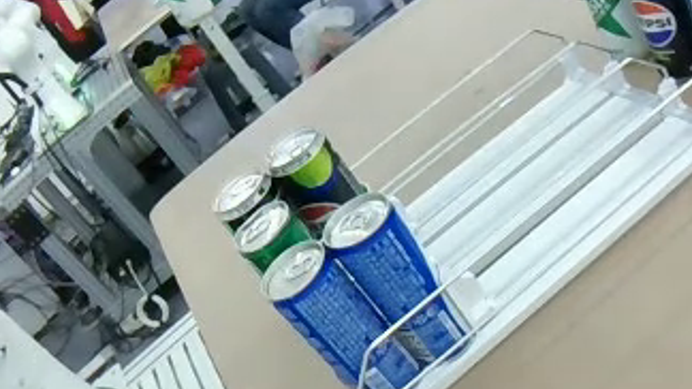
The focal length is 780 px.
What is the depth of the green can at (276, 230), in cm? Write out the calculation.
Actual size ≈ 4.9 cm
Edge pixels: (243, 253), (297, 216)
Apparent size = √((297 - 243)² + (253 - 216)²) = 65 px
Depth = focal length · actual size / apparent size = 780 · 4.9 / 65 = 58.8 cm
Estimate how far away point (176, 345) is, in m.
1.067
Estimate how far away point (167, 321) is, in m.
2.583
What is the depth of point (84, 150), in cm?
227.0
